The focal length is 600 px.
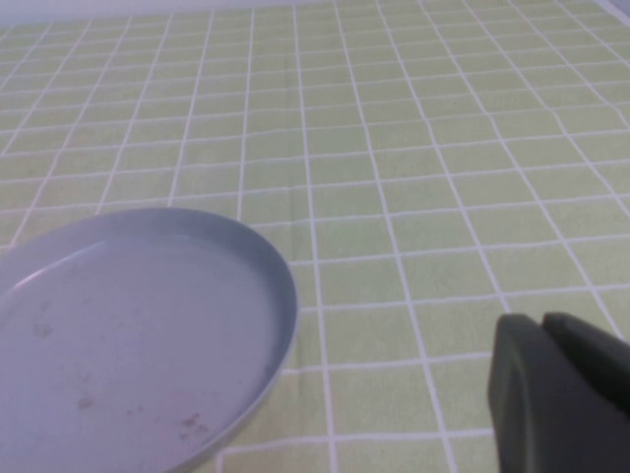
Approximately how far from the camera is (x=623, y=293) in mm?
341

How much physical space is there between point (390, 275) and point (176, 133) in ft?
0.813

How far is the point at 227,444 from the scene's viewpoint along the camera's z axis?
278mm

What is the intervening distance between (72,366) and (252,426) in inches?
4.04

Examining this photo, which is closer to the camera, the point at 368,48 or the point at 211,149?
the point at 211,149

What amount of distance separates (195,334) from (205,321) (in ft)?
0.033

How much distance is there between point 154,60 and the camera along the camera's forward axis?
629mm

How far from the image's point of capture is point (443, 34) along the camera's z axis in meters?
0.633

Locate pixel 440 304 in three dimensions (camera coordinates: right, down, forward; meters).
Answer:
(0.072, 0.032, 0.340)

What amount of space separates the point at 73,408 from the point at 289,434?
4.21 inches

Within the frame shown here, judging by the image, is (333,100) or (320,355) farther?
(333,100)

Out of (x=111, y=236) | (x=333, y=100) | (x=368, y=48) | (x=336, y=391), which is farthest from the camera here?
(x=368, y=48)

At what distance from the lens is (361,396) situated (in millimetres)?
296

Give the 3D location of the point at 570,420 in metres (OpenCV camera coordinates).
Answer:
(0.036, 0.024, 0.084)

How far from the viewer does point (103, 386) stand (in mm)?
302

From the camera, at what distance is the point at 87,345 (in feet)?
1.058

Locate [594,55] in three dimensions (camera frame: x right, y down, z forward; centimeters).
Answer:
(26.8, -18.5, 57.5)

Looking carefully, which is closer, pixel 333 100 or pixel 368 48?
pixel 333 100

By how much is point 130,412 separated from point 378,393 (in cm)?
12.1

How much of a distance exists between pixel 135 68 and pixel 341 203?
12.64 inches

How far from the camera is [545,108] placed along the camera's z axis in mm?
503

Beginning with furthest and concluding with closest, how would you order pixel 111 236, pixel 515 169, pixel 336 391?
pixel 515 169
pixel 111 236
pixel 336 391

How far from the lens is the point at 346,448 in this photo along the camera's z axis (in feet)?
0.904
